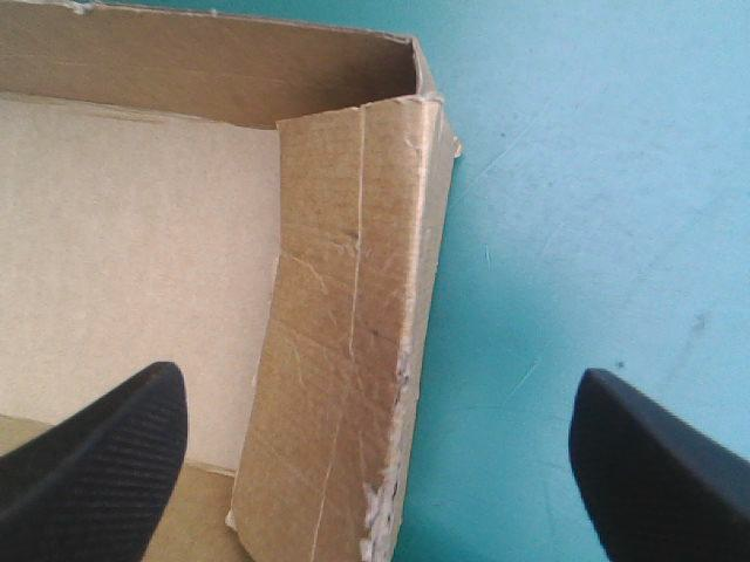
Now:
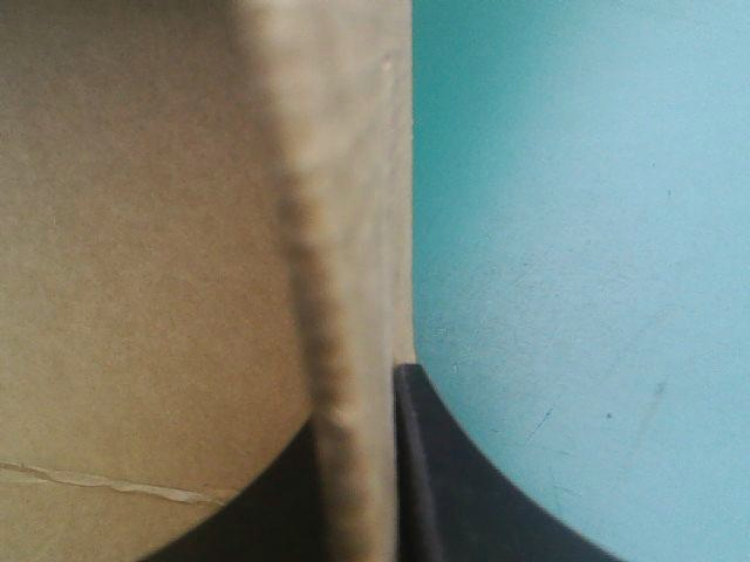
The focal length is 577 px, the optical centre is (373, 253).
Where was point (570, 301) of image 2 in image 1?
[567, 195]
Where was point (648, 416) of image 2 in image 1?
[675, 365]
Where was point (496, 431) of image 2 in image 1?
[456, 391]
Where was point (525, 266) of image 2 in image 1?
[499, 140]
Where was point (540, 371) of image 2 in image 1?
[520, 305]
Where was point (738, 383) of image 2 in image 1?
out of view
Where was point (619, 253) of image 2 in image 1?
[649, 110]
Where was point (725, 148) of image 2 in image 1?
out of view
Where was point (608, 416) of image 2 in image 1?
[617, 367]
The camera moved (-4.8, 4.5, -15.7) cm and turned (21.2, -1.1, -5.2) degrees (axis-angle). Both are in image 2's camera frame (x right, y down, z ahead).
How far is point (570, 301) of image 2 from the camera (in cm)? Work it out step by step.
In image 1: (567, 195)
Lens distortion: small
Without the rotation = (567, 195) rotated by (-21.2, 1.1, 5.2) degrees = (582, 432)
Parallax in y = 432 - 301 = 131 px
Pixels from centre = 432 - 253 = 179 px
Depth = (focal length × move down - pixels from centre × move ahead) / parallax = (577 × 4.5 - 179 × (-15.7)) / 131 = (2596.5 - (-2810.3)) / 131 = 5406.8 / 131 = 41.3 cm
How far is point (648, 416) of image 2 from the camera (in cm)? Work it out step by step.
In image 1: (675, 365)
Lens distortion: small
Without the rotation = (675, 365) rotated by (-21.2, 1.1, 5.2) degrees = (719, 654)
Parallax in y = 654 - 416 = 238 px
Pixels from centre = 654 - 253 = 401 px
Depth = (focal length × move down - pixels from centre × move ahead) / parallax = (577 × 4.5 - 401 × (-15.7)) / 238 = (2596.5 - (-6295.7)) / 238 = 8892.2 / 238 = 37.4 cm
